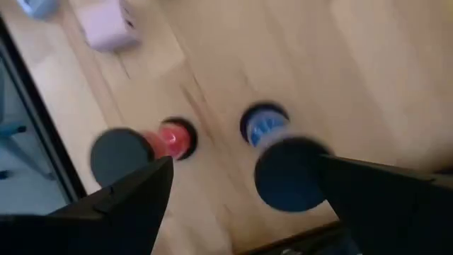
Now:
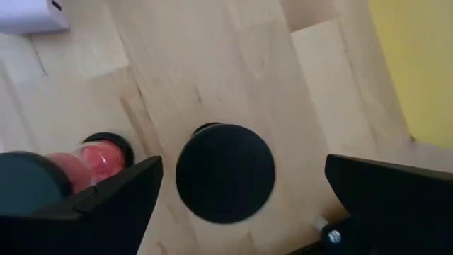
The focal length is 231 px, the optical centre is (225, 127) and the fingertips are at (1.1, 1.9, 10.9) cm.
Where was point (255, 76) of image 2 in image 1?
[296, 54]
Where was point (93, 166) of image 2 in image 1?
[166, 143]
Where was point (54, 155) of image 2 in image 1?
[142, 131]
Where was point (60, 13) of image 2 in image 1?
[133, 31]
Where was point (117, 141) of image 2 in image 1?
[182, 122]
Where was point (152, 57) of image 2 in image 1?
[202, 49]
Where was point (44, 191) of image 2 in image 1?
[138, 154]
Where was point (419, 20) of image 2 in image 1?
out of view
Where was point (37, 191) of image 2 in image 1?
[134, 154]
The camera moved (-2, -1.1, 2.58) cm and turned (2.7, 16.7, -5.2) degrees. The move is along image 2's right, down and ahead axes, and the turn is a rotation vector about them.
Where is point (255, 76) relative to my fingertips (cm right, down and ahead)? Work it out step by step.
Match in image 1: (296, 54)
Lens distortion: small
Without the rotation = (296, 54) rotated by (-2.7, -16.7, 5.2) degrees = (232, 72)
Disparity in x = 232 - 255 = -23 px
Pixels from centre = 232 - 225 = 7 px
Depth = (focal length * move right - pixels from centre * move ahead) / disparity = (231 * (-2) - 7 * 2.58) / (-23) = (-462 - 18.06) / (-23) = -480.06 / (-23) = 20.9 cm
Right of the camera = (x - centre x) * depth / focal length = (255 - 225) * 20.9 / 231 = 2.7 cm
Down from the camera = (y - centre y) * depth / focal length = (76 - 127) * 20.9 / 231 = -4.6 cm
Offset = (right, down, depth) - fingertips = (2.7, -4.6, 20.9) - (1.1, 1.9, 10.9) = (1.6, -6.5, 10.0) cm
Is that point where the fingertips would close? no
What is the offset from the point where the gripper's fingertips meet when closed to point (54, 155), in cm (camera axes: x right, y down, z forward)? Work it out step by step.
Match in image 1: (142, 131)
Lens distortion: small
Without the rotation = (142, 131) rotated by (-2.7, -16.7, 5.2) degrees = (54, 131)
Disparity in y = 131 - 155 = -24 px
Pixels from centre = 131 - 127 = 4 px
Depth = (focal length * move down - pixels from centre * move ahead) / disparity = (231 * (-1.1) - 4 * 2.58) / (-24) = (-254.1 - 10.32) / (-24) = -264.42 / (-24) = 11.0 cm
Right of the camera = (x - centre x) * depth / focal length = (54 - 225) * 11.0 / 231 = -8.1 cm
Down from the camera = (y - centre y) * depth / focal length = (155 - 127) * 11.0 / 231 = 1.3 cm
Offset = (right, down, depth) - fingertips = (-8.1, 1.3, 11.0) - (1.1, 1.9, 10.9) = (-9.2, -0.6, 0.1) cm
Is that point where the fingertips would close? no
